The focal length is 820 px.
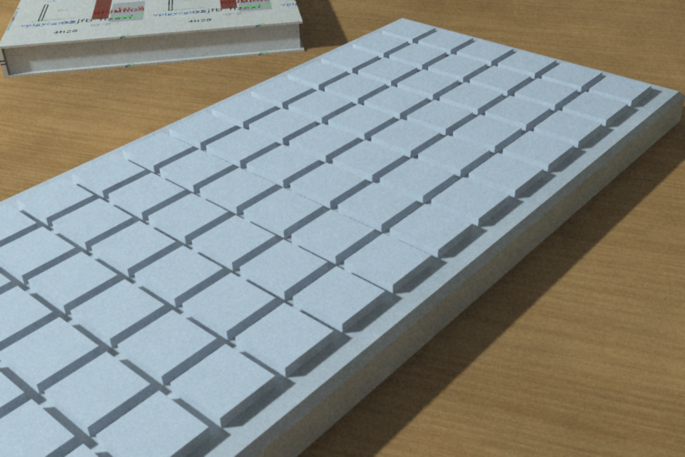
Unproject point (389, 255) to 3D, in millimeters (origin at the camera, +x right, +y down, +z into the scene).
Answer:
(12, 7, 214)

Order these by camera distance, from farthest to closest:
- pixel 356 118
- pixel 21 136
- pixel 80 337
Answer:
pixel 21 136
pixel 356 118
pixel 80 337

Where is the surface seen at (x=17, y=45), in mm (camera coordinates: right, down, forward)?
(-139, -78, 352)

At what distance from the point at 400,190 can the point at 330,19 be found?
0.191m

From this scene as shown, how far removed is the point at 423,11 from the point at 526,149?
0.177 meters

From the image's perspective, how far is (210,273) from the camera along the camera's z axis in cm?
20.9

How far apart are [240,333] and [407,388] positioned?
0.138ft

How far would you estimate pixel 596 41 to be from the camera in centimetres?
37.4

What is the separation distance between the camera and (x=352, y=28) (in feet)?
1.300

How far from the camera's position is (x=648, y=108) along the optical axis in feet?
0.937

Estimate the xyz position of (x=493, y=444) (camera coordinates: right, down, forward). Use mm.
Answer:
(33, 48, 182)

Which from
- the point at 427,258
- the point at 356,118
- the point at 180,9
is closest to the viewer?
the point at 427,258

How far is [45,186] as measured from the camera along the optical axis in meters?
0.248

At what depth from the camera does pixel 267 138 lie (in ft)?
0.883

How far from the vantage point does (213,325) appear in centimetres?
19.4

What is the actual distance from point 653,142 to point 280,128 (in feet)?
0.428

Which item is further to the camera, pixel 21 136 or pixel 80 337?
pixel 21 136

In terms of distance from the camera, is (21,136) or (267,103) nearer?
(267,103)

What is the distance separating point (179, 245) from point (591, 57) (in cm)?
21.9

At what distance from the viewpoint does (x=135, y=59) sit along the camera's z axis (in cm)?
36.6

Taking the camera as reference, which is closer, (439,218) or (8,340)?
(8,340)

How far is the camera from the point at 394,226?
0.224 metres

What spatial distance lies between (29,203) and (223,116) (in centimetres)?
7.5
